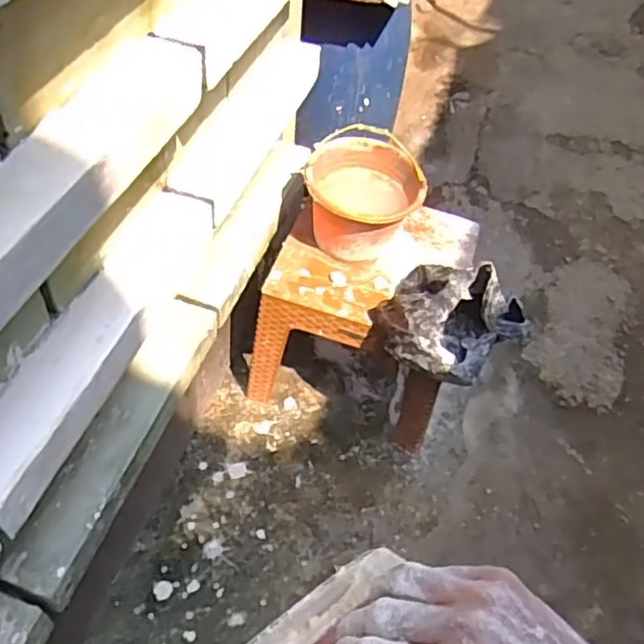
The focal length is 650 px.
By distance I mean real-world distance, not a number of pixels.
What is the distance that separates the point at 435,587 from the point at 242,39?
94.5cm

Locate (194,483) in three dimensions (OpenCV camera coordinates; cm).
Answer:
(-32.5, 41.1, 164.6)

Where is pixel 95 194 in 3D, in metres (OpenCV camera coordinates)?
(-0.265, -0.149, 0.754)

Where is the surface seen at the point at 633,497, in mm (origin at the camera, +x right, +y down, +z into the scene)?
(840, 473, 1740)

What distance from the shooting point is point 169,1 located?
0.920m

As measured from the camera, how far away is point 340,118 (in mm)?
1949

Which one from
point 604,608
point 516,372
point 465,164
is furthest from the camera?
point 465,164

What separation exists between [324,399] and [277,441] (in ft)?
0.640

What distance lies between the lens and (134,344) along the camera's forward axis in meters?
1.006

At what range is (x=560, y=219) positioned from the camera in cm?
238.4

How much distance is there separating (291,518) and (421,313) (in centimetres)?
67.5

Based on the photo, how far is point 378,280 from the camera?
1.518 meters

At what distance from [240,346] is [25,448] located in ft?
3.464

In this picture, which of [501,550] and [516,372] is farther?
[516,372]

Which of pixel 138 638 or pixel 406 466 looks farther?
pixel 406 466

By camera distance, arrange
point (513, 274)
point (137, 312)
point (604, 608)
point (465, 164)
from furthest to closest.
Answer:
point (465, 164), point (513, 274), point (604, 608), point (137, 312)

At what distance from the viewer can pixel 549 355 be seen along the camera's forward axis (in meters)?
2.055

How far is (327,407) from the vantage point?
1848 mm

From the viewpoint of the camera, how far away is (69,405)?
2.788 ft

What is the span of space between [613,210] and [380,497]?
1509mm

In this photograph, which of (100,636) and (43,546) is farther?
(100,636)

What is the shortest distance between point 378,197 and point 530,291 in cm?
86.8

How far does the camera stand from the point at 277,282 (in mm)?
1484
